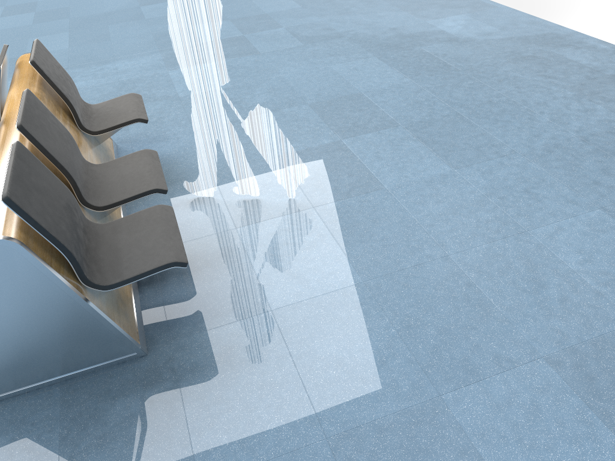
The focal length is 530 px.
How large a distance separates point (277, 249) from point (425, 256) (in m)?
0.81

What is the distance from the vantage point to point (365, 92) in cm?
461

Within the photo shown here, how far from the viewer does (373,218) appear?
314 cm

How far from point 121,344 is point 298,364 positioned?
785mm

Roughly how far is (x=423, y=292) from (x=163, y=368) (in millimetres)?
1274

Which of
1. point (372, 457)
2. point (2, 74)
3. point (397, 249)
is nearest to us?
point (372, 457)

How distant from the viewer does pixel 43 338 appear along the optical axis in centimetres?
220

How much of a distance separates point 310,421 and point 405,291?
2.76 ft

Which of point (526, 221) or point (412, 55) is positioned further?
point (412, 55)

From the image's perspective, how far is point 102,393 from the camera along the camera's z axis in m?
2.28

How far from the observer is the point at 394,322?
2478 mm

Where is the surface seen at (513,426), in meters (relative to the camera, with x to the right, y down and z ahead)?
(0.78, 0.74, 2.01)

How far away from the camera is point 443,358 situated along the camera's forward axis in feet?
7.52

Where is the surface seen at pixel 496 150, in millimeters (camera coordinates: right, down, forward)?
(1299, -546, 3652)

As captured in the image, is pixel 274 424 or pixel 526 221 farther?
pixel 526 221

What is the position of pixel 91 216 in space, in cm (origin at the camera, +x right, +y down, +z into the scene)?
(-112, -7, 277)

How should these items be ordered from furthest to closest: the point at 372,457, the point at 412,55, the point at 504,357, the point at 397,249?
the point at 412,55
the point at 397,249
the point at 504,357
the point at 372,457

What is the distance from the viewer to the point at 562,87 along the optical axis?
4.39m

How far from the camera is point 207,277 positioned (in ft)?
9.29

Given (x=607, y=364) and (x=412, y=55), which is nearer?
(x=607, y=364)

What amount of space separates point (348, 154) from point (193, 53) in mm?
1335

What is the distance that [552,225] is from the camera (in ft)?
9.70

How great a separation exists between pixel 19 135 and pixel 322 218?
165 cm
